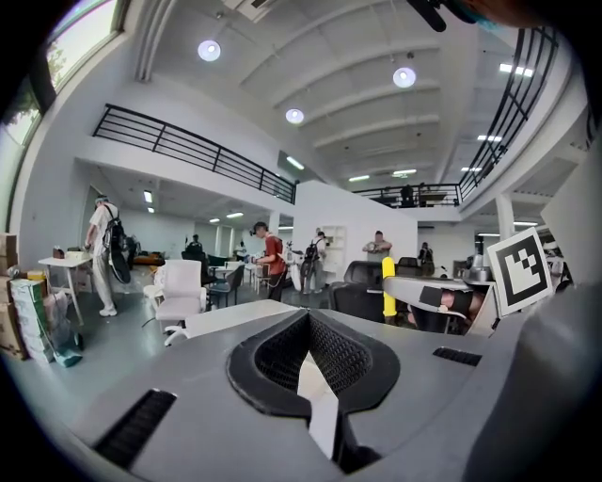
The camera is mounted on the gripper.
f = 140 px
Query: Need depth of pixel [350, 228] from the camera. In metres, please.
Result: roughly 3.839 metres
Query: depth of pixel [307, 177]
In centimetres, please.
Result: roughly 739.4 centimetres
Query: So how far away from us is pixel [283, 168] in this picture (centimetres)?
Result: roughly 670.1 centimetres
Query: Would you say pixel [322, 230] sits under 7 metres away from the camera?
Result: yes
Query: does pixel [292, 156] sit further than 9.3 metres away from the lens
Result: no
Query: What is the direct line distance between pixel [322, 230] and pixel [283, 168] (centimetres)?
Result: roughly 442.6 centimetres
